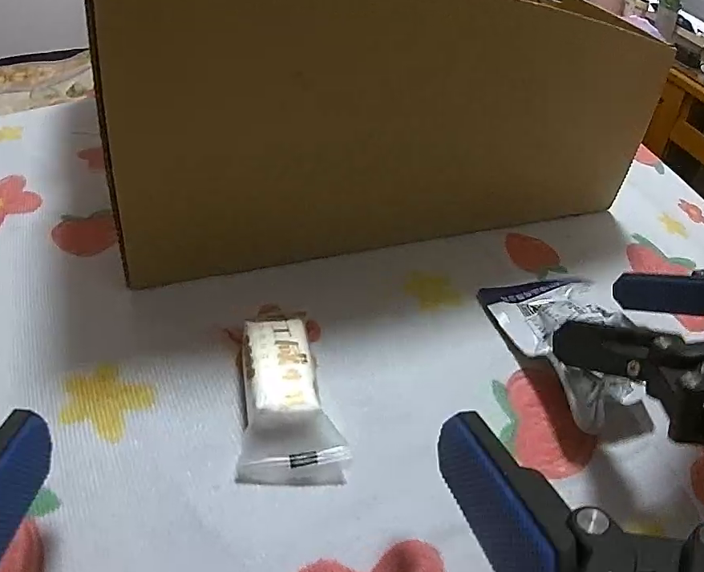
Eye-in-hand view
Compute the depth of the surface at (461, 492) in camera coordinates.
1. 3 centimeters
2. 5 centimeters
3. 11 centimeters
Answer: 3. 11 centimeters
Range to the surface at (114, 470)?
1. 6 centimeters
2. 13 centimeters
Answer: 2. 13 centimeters
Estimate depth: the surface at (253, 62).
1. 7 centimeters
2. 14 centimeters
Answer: 2. 14 centimeters
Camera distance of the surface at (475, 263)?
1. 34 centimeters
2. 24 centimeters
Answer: 2. 24 centimeters
